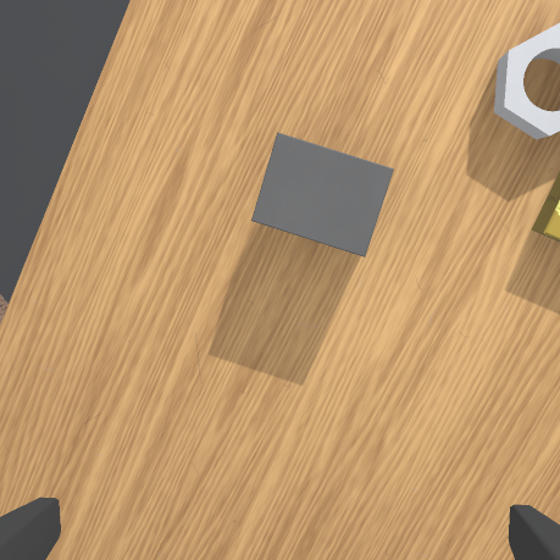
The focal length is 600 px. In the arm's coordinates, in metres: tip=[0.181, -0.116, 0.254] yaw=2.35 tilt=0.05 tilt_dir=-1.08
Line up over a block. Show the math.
Block: at (322, 194)
Going straight down, the gripper lands at: (331, 322)
Offset right in the picture ≈ 0.000 m
Offset up in the picture ≈ 0.061 m
Picture right, in the arm's axes = (cos(yaw), sin(yaw)) = (cos(2.35), sin(2.35)) = (-0.703, 0.711)
Picture up, in the arm's axes = (-sin(yaw), cos(yaw)) = (-0.711, -0.703)
Move = offset right × picture right + offset up × picture up = 0.000 × (-0.703, 0.711) + 0.061 × (-0.711, -0.703) = (-0.043, -0.043) m
Target = tip + move = (0.181, -0.116) + (-0.043, -0.043) = (0.138, -0.159) m
Length of the move = √((-0.043)² + (-0.043)²) = 0.061 m
Already lined up (within 0.02 m)? 0.061 ≥ 0.02, so no
